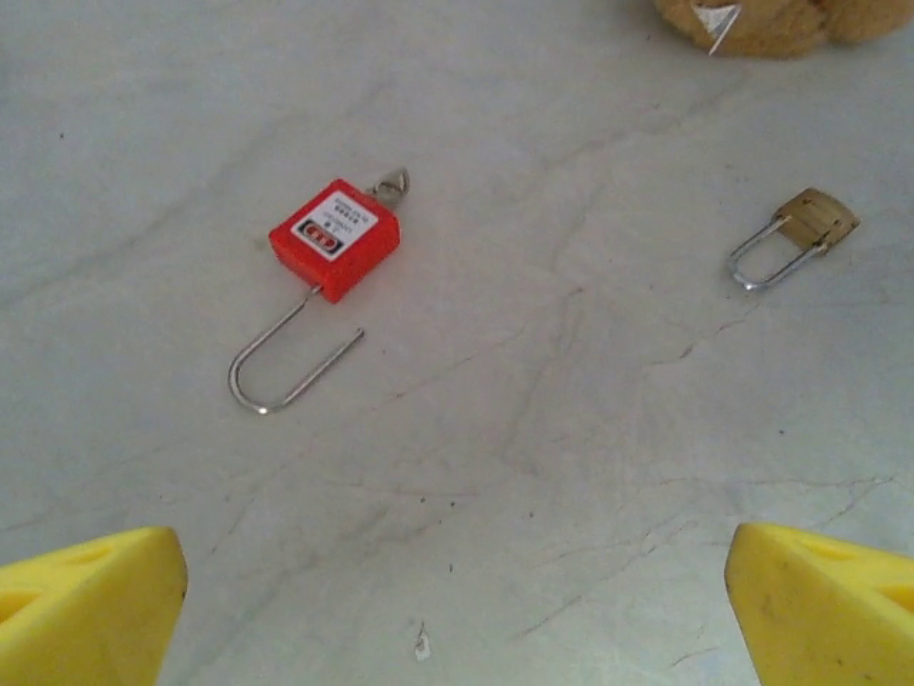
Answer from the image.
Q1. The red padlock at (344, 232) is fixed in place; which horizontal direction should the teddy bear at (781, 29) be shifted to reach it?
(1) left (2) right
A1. (1)

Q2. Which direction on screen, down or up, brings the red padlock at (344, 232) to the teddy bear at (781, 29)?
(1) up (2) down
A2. (1)

